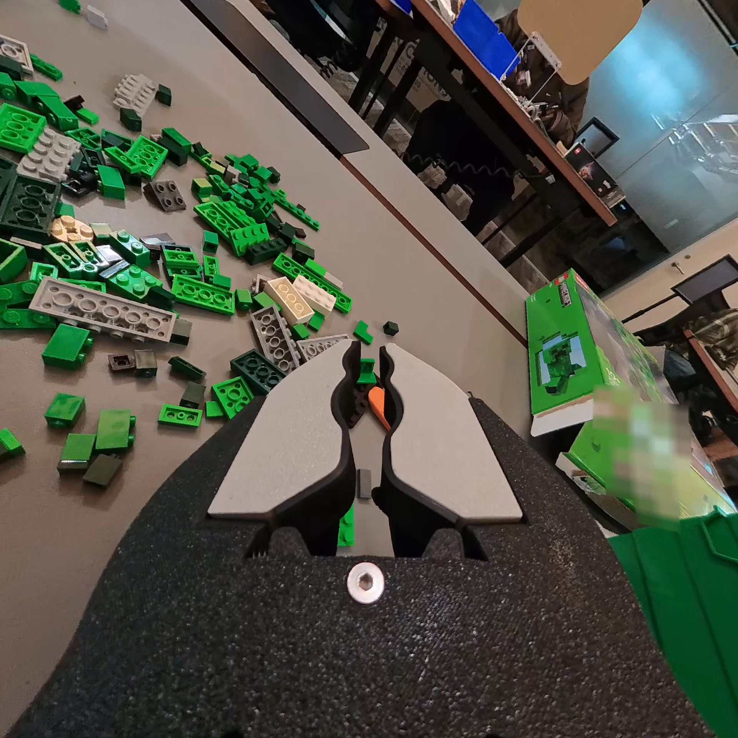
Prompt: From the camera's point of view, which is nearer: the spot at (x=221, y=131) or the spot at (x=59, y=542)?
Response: The spot at (x=59, y=542).

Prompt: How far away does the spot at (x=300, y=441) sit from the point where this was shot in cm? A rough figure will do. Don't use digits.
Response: Eight centimetres.

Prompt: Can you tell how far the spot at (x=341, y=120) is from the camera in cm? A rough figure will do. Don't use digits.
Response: Forty-three centimetres.

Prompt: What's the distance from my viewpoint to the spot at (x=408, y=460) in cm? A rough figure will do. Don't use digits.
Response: Seven centimetres.

